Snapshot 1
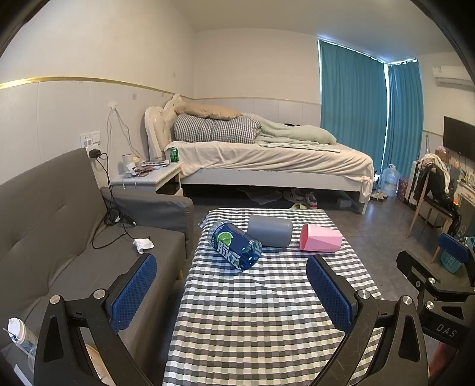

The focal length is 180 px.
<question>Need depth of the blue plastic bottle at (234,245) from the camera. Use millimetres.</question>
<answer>347 millimetres</answer>
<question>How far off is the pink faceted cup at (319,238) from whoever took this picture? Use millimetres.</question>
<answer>371 millimetres</answer>
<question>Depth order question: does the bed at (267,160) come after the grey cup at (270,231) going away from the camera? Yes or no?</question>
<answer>yes</answer>
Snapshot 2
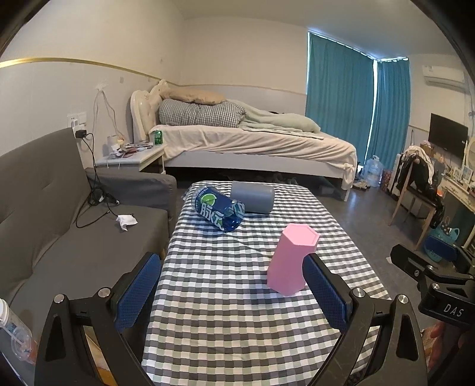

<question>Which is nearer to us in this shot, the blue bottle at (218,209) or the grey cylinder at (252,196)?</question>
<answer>the blue bottle</answer>
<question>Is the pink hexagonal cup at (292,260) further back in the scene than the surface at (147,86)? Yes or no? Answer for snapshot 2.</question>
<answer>no</answer>
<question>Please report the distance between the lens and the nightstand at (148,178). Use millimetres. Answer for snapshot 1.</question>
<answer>1056 millimetres</answer>
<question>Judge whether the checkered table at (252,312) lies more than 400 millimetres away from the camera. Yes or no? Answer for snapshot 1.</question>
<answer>no</answer>
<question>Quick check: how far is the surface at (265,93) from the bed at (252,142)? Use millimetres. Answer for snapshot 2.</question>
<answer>1663 millimetres</answer>
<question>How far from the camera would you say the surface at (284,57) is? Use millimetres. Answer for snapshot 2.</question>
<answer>2189 millimetres</answer>
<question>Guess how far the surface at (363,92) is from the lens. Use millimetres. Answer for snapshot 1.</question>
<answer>2192 millimetres</answer>
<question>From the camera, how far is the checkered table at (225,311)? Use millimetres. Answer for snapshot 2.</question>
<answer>217 millimetres</answer>
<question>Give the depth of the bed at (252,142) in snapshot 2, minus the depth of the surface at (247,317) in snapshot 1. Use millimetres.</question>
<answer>1201 millimetres</answer>
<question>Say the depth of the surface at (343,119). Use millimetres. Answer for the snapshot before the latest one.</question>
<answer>2494 millimetres</answer>
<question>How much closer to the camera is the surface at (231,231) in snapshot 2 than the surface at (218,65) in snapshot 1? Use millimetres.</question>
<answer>1931 millimetres</answer>
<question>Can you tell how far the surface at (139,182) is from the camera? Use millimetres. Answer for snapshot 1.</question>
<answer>1028 millimetres</answer>
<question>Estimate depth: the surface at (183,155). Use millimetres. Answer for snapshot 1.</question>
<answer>1499 millimetres</answer>
